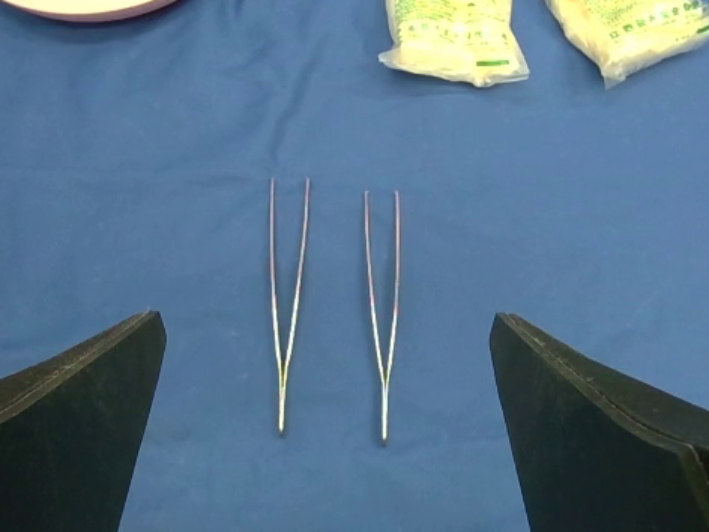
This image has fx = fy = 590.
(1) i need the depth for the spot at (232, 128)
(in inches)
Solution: 13.4
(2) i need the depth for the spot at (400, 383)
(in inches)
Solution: 11.7
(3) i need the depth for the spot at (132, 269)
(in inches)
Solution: 12.4
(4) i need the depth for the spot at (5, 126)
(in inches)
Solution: 13.4
